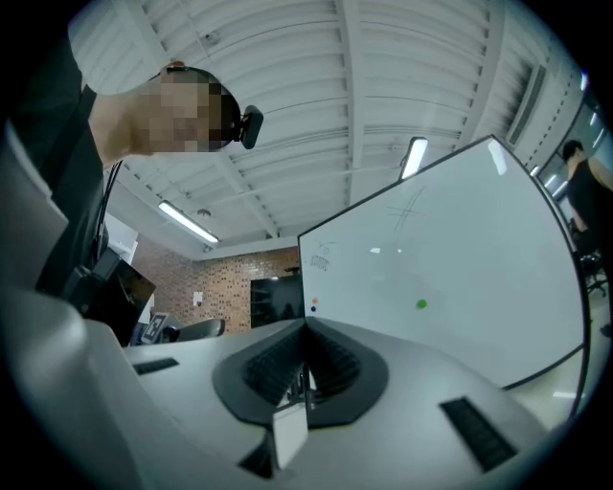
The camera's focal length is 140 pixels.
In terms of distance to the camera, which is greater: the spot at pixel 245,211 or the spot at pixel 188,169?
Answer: the spot at pixel 245,211
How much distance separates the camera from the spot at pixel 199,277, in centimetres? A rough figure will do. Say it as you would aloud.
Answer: two hundred eighty-four centimetres
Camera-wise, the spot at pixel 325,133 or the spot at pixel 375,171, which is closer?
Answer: the spot at pixel 325,133
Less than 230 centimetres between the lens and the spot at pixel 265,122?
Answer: yes
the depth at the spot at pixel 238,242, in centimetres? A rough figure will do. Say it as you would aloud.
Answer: three hundred two centimetres
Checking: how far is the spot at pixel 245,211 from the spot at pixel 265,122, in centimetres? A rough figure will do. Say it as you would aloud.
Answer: one hundred fifty centimetres
